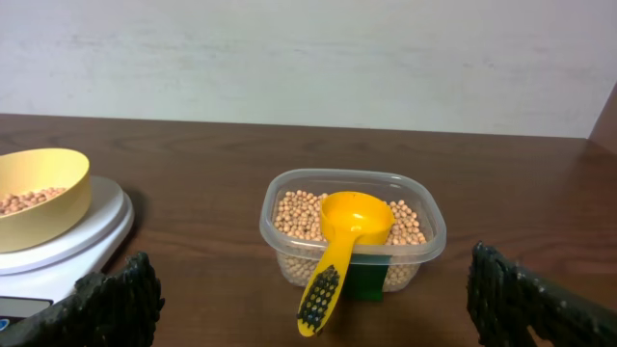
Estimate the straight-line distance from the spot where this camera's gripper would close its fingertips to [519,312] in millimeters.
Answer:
54

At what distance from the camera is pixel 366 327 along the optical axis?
262 millimetres

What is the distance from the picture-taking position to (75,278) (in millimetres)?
268

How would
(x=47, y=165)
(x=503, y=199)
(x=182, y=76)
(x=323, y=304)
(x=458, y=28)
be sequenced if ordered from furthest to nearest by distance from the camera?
1. (x=182, y=76)
2. (x=458, y=28)
3. (x=503, y=199)
4. (x=47, y=165)
5. (x=323, y=304)

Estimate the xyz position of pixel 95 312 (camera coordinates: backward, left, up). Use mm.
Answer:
(-72, 48, -33)

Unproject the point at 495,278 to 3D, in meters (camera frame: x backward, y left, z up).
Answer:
(-0.078, -0.048, -0.027)

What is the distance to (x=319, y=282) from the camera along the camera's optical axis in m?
0.203

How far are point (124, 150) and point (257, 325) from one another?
39.7 cm

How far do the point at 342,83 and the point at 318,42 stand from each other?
0.275 feet

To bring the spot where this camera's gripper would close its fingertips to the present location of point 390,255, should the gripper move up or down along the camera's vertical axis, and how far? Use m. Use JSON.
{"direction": "down", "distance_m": 0.030}

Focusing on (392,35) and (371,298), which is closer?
(371,298)

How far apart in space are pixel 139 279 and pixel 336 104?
544 millimetres

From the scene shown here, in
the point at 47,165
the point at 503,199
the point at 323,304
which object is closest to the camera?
the point at 323,304

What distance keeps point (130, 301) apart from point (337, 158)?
44.5cm

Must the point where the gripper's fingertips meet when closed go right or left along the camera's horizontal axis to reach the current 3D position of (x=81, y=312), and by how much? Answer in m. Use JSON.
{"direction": "left", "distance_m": 0.050}

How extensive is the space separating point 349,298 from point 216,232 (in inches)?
6.44

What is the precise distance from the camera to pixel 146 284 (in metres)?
0.091

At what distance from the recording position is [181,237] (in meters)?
0.346

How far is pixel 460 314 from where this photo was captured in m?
0.275

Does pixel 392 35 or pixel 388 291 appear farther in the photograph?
pixel 392 35

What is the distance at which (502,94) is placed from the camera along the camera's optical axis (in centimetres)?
58.5

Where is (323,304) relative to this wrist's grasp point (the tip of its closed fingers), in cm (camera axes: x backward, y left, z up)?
(-9.7, -1.1, -4.6)

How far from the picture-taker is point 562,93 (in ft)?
1.911

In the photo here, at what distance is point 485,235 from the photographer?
0.365 meters

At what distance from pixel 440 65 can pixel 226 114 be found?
407 millimetres

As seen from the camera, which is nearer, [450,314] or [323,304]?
[323,304]

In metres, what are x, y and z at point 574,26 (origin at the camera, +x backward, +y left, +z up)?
(-0.524, -0.454, 0.246)
